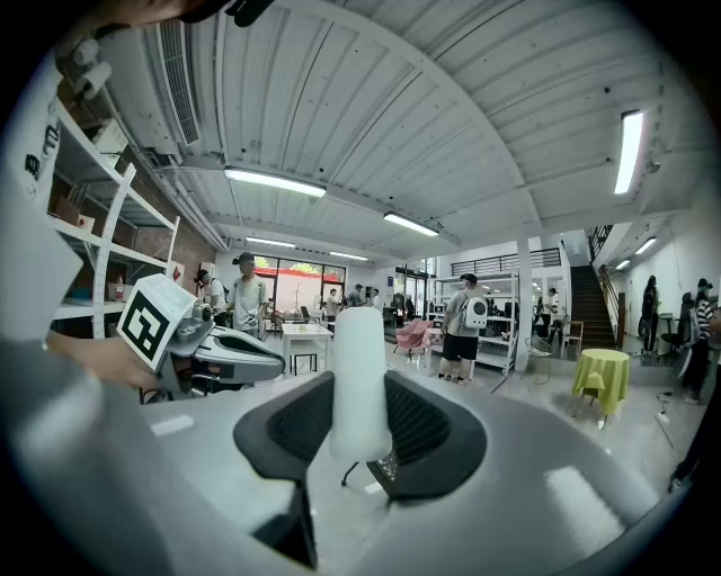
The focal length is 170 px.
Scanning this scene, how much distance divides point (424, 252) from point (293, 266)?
12.869 ft

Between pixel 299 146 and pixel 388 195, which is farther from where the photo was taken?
pixel 388 195

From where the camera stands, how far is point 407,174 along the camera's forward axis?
194.7cm

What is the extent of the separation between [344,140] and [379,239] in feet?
9.406

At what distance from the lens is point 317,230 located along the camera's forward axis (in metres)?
3.861

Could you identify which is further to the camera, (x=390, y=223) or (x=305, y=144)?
(x=390, y=223)

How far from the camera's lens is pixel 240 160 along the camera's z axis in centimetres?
157.7

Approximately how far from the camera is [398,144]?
1.479 metres

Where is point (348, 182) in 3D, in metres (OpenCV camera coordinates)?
(-0.174, -1.526, 2.194)

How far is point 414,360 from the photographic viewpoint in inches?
131.72

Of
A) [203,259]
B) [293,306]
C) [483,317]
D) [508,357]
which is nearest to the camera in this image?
[483,317]

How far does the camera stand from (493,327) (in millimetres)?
2830

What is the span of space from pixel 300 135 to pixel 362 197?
1286mm

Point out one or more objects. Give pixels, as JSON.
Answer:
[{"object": "white cylinder", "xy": [361, 371]}]

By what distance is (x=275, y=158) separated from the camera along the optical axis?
5.412 ft

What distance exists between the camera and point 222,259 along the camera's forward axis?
4079 mm

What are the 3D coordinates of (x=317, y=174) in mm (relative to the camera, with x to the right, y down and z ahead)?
(-597, -1564, 2026)

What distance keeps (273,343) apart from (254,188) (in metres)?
3.380
